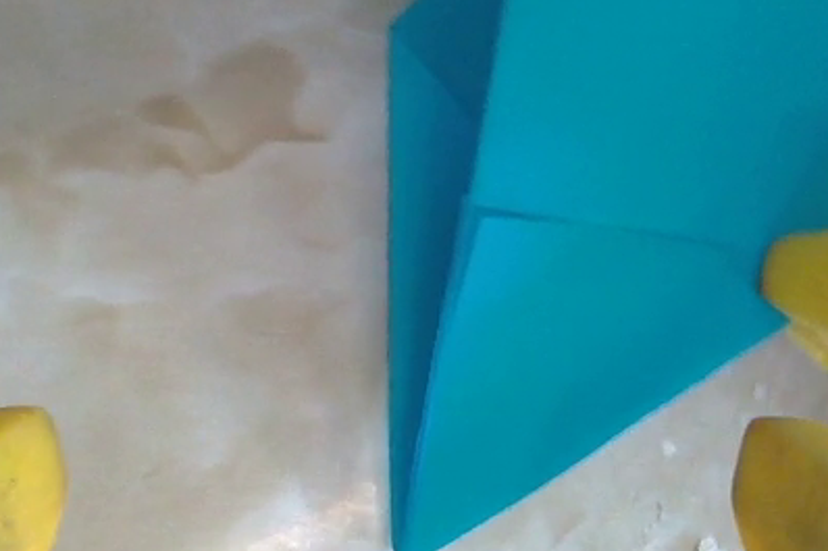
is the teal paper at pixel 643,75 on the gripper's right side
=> Yes.
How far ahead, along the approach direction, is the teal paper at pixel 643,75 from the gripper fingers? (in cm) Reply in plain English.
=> The gripper's remaining advance to be level with the teal paper at pixel 643,75 is 10.9 cm.
